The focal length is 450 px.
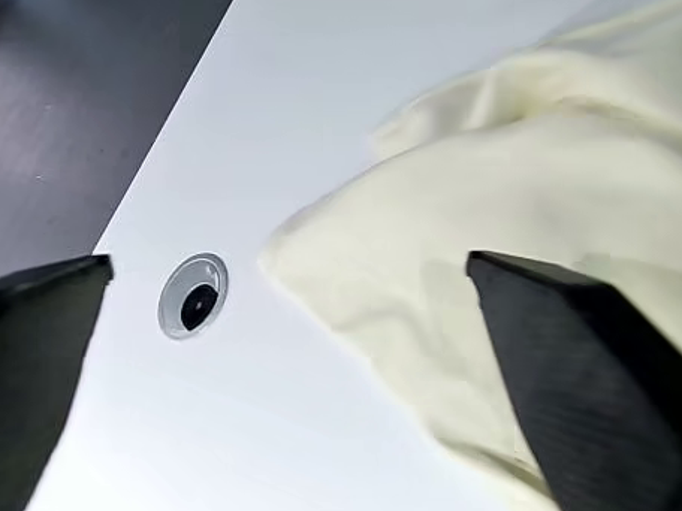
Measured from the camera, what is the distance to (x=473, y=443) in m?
0.180

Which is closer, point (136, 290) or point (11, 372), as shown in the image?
point (11, 372)

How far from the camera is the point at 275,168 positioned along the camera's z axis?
333 millimetres

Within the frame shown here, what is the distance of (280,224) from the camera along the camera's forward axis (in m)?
0.302

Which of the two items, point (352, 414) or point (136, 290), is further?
point (136, 290)

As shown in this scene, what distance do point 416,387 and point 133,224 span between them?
1.037ft

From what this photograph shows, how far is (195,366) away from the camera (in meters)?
0.288

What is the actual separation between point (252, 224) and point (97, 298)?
9.21 inches

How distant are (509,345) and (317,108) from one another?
0.285 metres

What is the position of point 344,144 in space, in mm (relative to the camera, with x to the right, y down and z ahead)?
(2, -74, 302)

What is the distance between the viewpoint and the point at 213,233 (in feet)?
1.116

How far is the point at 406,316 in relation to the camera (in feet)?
0.721

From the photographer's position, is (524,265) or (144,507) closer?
(524,265)

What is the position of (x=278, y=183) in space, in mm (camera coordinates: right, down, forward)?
(-45, -52, 324)

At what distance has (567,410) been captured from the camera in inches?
2.70

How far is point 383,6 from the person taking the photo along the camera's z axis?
348 millimetres

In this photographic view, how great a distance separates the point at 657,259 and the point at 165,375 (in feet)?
0.915

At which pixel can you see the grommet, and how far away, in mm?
[192, 298], 320 mm
